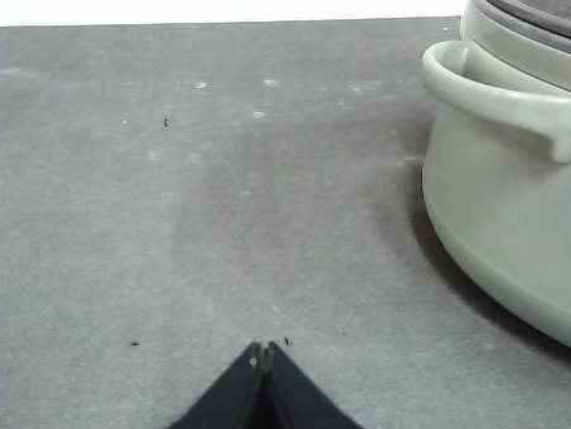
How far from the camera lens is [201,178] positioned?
395 mm

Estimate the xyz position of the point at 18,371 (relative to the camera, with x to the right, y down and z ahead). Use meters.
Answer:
(-0.119, 0.070, 0.251)

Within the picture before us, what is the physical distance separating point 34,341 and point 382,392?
161 mm

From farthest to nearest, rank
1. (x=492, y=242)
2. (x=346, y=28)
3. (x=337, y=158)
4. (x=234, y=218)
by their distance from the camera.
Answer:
(x=346, y=28), (x=337, y=158), (x=234, y=218), (x=492, y=242)

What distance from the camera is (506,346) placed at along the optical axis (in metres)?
0.27

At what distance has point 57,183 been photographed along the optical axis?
386 mm

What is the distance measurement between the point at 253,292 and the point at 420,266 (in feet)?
0.31

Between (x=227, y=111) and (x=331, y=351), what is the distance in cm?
28.0

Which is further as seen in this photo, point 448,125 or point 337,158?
point 337,158

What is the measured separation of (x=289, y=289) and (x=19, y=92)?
0.35m

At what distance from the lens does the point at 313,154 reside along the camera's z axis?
428 mm

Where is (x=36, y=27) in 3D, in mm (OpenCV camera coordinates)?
(-293, -219, 683)

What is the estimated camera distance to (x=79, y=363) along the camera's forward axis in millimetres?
256

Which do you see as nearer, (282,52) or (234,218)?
(234,218)

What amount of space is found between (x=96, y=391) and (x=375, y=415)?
0.12m

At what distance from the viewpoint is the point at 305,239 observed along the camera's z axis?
0.34 m

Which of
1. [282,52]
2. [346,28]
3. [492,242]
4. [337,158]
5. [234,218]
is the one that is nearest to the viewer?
[492,242]

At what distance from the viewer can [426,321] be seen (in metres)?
0.28

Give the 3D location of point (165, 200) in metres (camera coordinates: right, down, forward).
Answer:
(-0.077, -0.009, 0.372)

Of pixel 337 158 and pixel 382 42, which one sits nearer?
pixel 337 158

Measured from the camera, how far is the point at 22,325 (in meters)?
0.27

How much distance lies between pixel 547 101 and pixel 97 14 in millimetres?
613

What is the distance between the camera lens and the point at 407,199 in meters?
0.38
